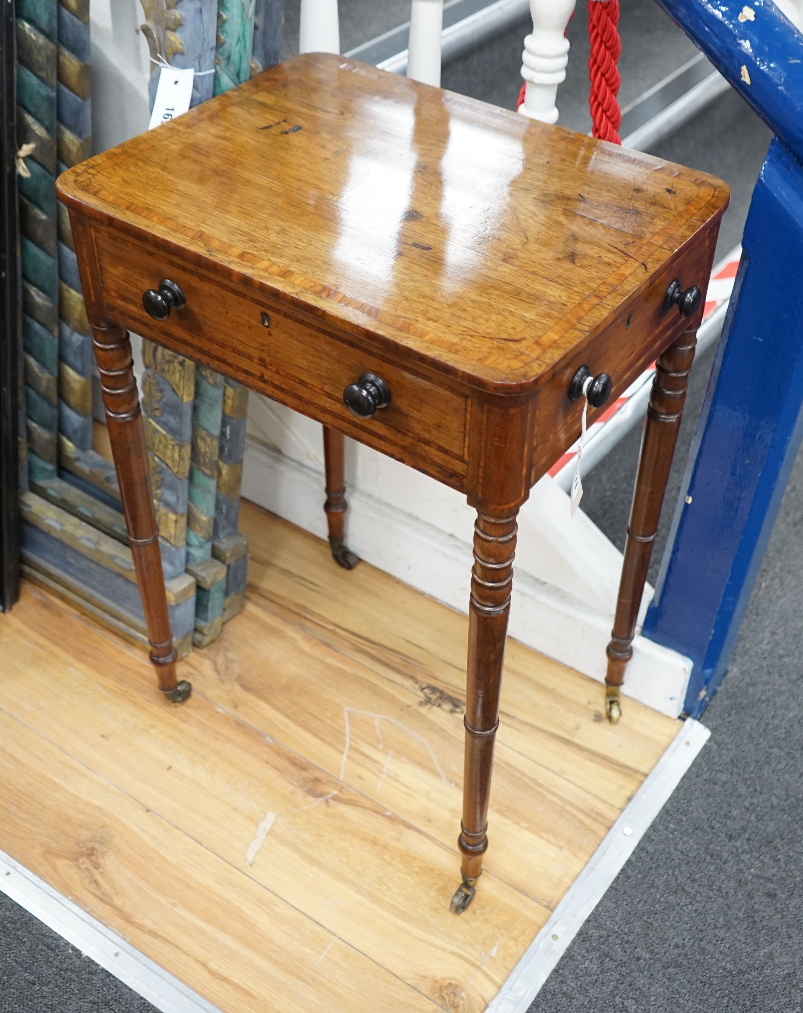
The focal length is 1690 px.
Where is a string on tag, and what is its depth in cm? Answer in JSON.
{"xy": [580, 452], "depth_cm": 162.0}
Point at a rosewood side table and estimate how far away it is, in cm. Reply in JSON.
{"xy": [398, 309], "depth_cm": 152.6}
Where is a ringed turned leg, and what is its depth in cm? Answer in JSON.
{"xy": [485, 686], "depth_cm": 171.2}
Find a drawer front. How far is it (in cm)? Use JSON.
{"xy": [286, 358], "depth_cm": 162.2}
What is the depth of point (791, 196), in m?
1.721
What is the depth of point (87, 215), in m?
1.671
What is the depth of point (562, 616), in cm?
220.5
